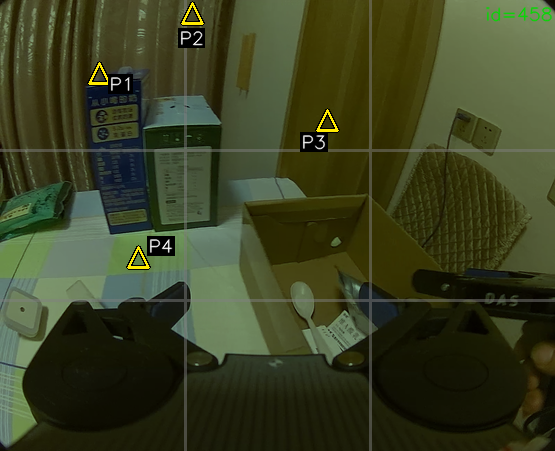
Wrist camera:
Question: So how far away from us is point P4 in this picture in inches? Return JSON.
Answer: {"result_in": 15.7}

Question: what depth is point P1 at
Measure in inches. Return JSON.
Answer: {"result_in": 35.4}

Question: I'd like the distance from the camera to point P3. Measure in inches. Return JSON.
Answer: {"result_in": 25.3}

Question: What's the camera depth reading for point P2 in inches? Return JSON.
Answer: {"result_in": 35.8}

